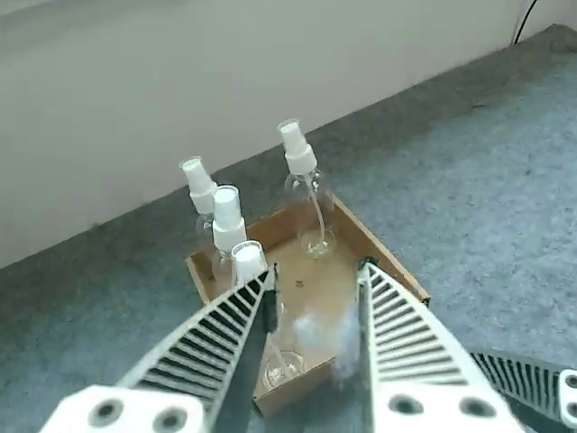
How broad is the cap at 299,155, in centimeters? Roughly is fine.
2 cm.

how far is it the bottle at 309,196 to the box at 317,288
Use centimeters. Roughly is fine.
9 cm.

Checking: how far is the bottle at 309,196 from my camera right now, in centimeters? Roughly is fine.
35 cm.

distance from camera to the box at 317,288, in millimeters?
370 mm.

